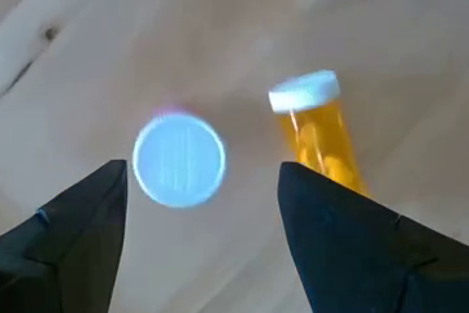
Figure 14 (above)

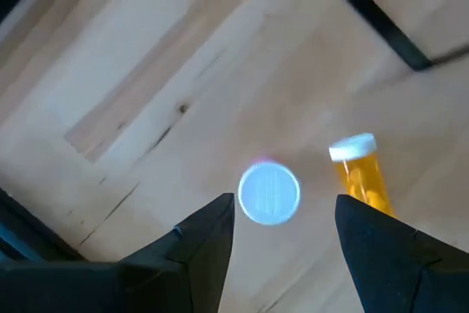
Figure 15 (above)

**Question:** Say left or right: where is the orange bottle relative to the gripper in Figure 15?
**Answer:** right

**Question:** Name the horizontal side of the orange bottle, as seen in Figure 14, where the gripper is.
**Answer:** left

